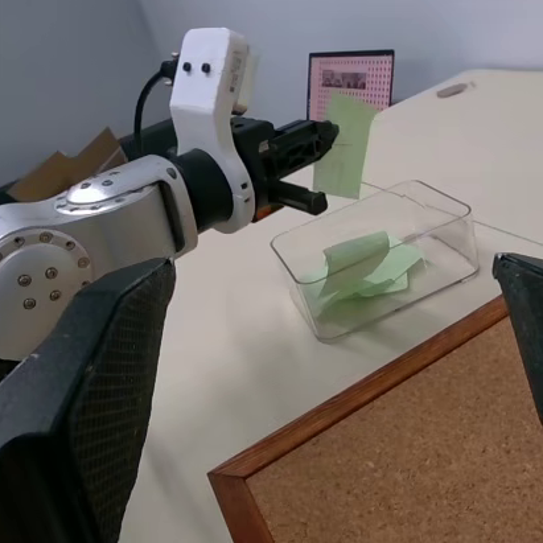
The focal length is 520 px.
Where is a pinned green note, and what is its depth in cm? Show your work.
Pixel: (337, 173)
Endpoints: (334, 195), (353, 99)
Span in pixels = √((353 - 334)² + (195 - 99)²) = 98 px
Physical span ≈ 7.1 cm
Distance = focal length · physical span / span in pixels = 520 · 7.1 / 98 = 37.7 cm
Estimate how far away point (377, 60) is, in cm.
94.8
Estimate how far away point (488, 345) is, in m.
0.314
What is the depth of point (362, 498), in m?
0.252
